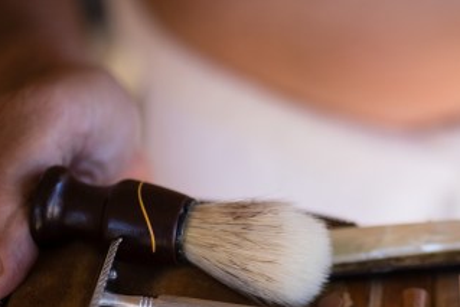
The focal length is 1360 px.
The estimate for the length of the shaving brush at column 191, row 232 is 11 cm.
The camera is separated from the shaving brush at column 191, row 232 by 49 cm.
